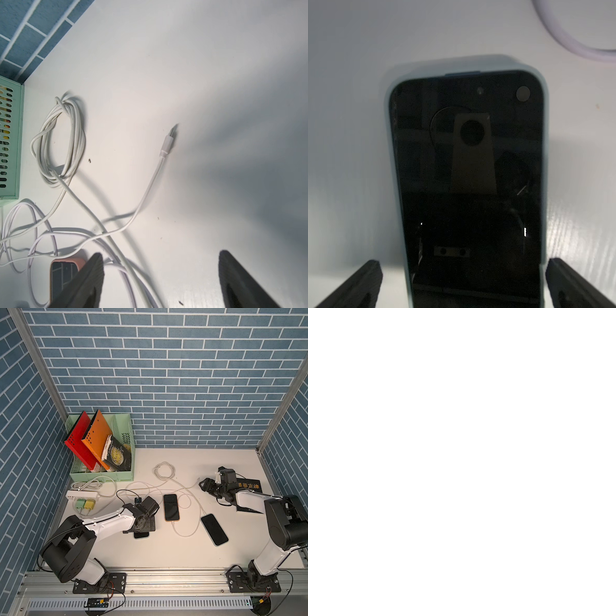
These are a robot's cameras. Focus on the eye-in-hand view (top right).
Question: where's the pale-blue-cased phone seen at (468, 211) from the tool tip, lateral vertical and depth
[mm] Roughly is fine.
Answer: 2 right, 26 up, 5 forward

